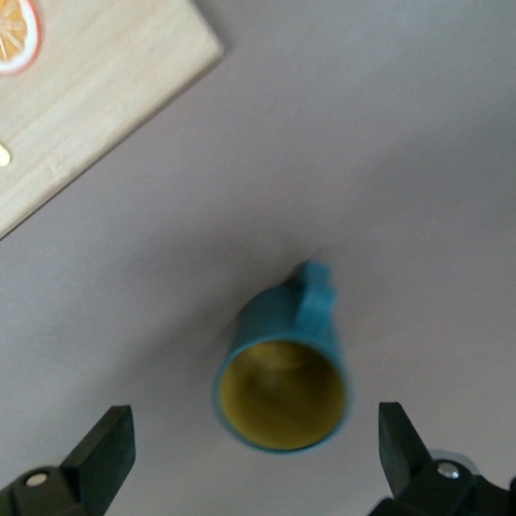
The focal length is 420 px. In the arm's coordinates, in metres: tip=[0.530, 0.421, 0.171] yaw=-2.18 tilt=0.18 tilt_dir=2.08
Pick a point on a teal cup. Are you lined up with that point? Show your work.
Teal cup: pixel (283, 381)
Going straight down, the gripper lands at: (285, 277)
Error right in the image ≈ -0.001 m
Error up in the image ≈ -0.080 m
Image right, in the arm's axes = (cos(yaw), sin(yaw)) = (cos(-2.18), sin(-2.18)) = (-0.572, -0.820)
Image up, in the arm's axes = (-sin(yaw), cos(yaw)) = (0.820, -0.572)
Move = error right × image right + error up × image up = -0.001 × (-0.572, -0.820) + (-0.080) × (0.820, -0.572) = (-0.065, 0.047) m
New position = tip + move = (0.530, 0.421) + (-0.065, 0.047) = (0.465, 0.468) m
Length of the move = √((-0.065)² + 0.047²) = 0.080 m
Lined up (within 0.02 m)? 0.080 ≥ 0.02, so no
